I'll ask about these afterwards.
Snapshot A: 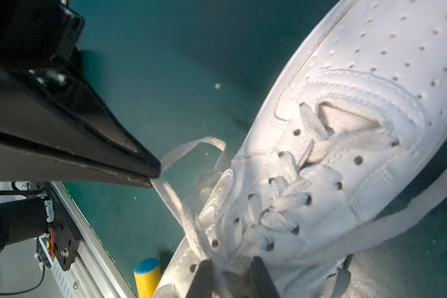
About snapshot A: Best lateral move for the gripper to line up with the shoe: right.
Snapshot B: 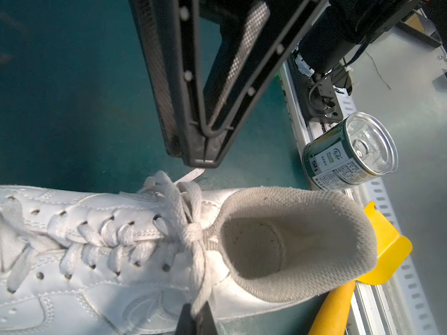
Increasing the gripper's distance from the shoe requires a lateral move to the right.
